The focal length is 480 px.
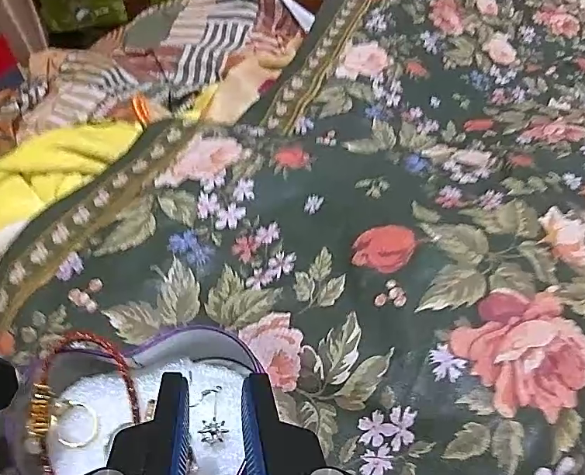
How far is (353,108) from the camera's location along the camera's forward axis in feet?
1.39

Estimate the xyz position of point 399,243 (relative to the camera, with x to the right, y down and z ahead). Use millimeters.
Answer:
(48, 2, 210)

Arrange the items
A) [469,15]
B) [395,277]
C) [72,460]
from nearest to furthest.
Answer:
1. [72,460]
2. [395,277]
3. [469,15]

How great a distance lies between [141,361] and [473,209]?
6.63 inches

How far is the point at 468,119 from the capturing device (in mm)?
424

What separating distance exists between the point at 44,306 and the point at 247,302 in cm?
10.6

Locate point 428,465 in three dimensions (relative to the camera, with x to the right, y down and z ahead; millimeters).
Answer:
(52, 79, 154)

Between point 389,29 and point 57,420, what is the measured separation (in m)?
0.46

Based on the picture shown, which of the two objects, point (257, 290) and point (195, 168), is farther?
point (195, 168)

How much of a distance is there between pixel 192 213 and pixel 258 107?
23.5cm

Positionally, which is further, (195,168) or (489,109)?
(489,109)

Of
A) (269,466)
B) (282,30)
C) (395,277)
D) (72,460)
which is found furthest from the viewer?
(282,30)

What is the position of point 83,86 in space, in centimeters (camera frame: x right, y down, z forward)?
(-33.9, -26.0, 72.1)

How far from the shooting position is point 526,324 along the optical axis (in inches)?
6.93

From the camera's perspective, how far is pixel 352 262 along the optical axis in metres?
0.21

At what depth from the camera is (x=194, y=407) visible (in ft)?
0.53

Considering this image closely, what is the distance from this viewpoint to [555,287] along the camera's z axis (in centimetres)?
18.7

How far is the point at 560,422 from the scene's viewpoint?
5.79 inches

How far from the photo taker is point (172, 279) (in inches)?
8.87

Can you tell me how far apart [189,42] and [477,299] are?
873 mm

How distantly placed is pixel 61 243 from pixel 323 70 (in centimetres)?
30.6

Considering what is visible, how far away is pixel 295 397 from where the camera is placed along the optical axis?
18.5cm

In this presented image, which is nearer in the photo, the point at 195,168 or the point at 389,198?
the point at 389,198
